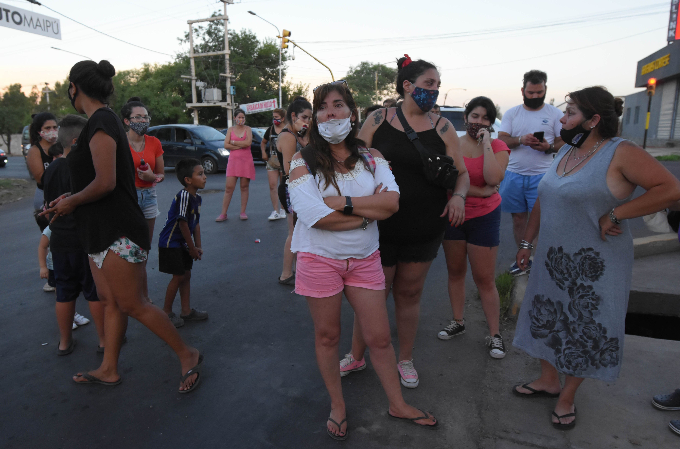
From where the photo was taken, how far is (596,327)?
2518 mm

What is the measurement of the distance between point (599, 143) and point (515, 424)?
165 centimetres

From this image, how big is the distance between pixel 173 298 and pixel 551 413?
3.05 m

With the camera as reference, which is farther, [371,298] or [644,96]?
[644,96]

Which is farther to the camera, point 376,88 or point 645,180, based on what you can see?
point 376,88

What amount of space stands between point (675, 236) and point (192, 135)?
1444cm

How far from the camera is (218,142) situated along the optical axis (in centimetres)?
1608

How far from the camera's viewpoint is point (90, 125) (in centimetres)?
268

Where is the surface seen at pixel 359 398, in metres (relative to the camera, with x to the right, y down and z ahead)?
(0.13, 1.11, 2.91)

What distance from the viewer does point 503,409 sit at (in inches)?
108

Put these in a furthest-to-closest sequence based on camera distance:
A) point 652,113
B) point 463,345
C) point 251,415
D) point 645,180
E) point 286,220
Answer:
1. point 652,113
2. point 286,220
3. point 463,345
4. point 251,415
5. point 645,180

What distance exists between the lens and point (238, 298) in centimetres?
461

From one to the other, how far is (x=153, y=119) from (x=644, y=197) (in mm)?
46920

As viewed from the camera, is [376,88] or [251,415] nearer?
[251,415]

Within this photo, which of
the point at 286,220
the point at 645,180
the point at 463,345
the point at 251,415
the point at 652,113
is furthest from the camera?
the point at 652,113

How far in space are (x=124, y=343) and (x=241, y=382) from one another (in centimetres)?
122

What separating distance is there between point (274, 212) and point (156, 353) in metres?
4.81

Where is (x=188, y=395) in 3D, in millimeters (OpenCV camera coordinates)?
(-990, 1114, 2977)

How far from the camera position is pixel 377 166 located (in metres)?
2.54

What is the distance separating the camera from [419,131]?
283 cm

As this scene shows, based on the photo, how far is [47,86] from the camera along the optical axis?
6394cm

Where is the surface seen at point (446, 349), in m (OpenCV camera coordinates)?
(0.82, 0.96, 3.52)

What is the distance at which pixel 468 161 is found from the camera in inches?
137
